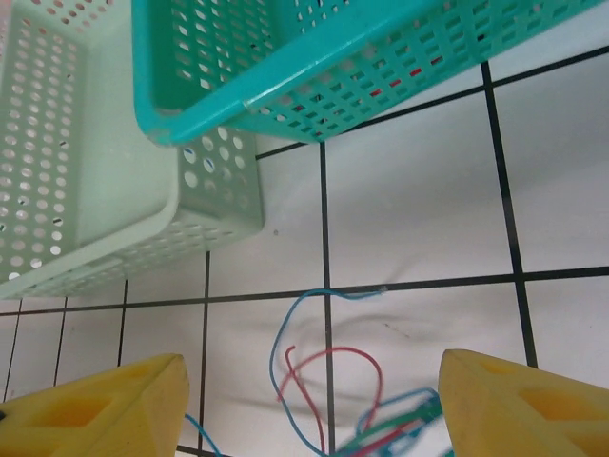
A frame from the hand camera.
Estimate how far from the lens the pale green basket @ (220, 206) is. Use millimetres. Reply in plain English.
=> Its depth is about 216 mm.
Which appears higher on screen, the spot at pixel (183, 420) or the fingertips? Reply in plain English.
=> In the picture, the fingertips appear higher than the spot at pixel (183, 420).
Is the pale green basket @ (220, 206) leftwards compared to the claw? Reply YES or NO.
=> YES
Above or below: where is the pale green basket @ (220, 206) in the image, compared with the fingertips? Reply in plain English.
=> In the image, the pale green basket @ (220, 206) is above the fingertips.
